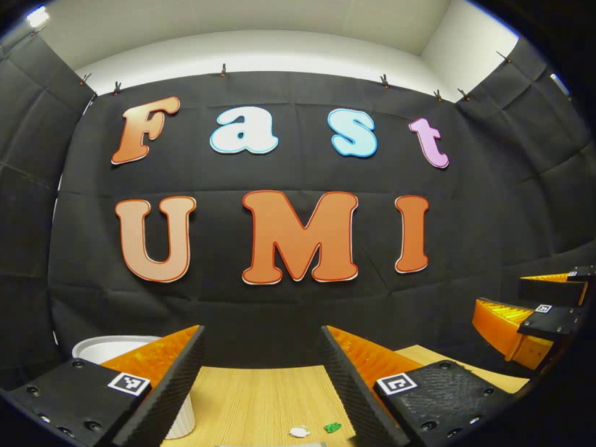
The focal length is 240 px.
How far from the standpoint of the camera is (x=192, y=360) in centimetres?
9.5

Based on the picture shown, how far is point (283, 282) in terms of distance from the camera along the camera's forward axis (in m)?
0.689

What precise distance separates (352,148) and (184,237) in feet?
2.195

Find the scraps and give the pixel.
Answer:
[297,432]

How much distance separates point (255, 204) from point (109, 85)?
1.155m

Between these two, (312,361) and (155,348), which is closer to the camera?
(155,348)

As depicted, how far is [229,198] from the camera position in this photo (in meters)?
0.687

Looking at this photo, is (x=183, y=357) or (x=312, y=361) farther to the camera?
(x=312, y=361)

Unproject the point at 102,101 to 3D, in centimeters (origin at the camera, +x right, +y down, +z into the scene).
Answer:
(-88.5, -67.6, 65.1)

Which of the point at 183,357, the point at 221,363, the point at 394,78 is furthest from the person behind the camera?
the point at 394,78

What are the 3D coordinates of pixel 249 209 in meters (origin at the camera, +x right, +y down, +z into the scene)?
(-0.147, -0.049, 0.694)

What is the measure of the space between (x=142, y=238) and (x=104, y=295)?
12.13 inches

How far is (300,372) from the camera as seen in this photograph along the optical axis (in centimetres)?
63.6

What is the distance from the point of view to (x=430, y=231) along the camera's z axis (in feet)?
2.658

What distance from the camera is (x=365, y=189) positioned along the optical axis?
774 mm

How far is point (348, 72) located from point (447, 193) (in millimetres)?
743

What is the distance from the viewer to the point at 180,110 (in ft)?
2.274

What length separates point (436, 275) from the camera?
0.797m
